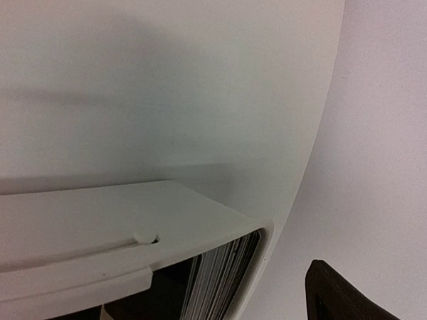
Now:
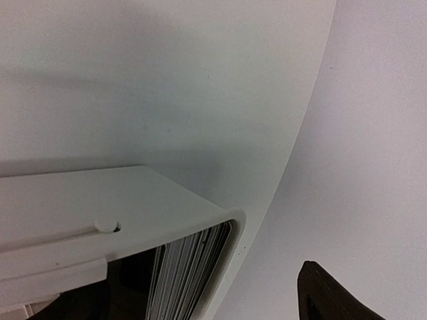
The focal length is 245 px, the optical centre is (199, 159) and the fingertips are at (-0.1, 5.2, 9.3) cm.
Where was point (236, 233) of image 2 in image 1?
[265, 241]
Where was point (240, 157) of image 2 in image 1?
[259, 169]
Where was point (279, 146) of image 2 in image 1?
[295, 157]
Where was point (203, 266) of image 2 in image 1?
[234, 274]
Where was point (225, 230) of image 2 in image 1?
[255, 238]
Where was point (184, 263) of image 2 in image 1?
[216, 271]
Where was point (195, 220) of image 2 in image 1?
[228, 230]
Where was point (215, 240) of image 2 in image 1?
[245, 248]
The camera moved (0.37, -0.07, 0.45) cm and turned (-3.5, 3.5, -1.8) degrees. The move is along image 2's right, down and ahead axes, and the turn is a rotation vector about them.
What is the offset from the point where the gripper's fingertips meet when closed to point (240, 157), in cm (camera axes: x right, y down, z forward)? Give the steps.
Match in image 1: (259, 169)
Lens distortion: small
With the camera's turn undone = (259, 169) rotated by (3.5, -3.5, 1.8) degrees = (243, 156)
Parallax in x = 243 - 240 = 3 px, too small to triangulate
Estimated depth: about 20.1 cm
Right of the camera = (x - centre x) * depth / focal length = (240 - 199) * 20.1 / 245 = 3.4 cm
Down from the camera = (y - centre y) * depth / focal length = (157 - 159) * 20.1 / 245 = -0.2 cm
Offset = (right, down, depth) - fingertips = (3.4, -0.2, 20.1) - (-0.1, 5.2, 9.3) = (3.5, -5.4, 10.8) cm
Between the fingers? no
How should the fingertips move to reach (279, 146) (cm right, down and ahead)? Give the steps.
Match in image 1: (295, 157)
Lens distortion: small
With the camera's turn undone = (295, 157) rotated by (3.5, -3.5, 1.8) degrees = (279, 145)
Parallax in y = 145 - 146 = -1 px, too small to triangulate
Estimated depth: about 24.8 cm
Right of the camera: about 8.3 cm
Down from the camera: about -1.4 cm
Offset = (right, down, depth) - fingertips = (8.3, -1.4, 24.8) - (-0.1, 5.2, 9.3) = (8.4, -6.6, 15.5) cm
Between the fingers? no
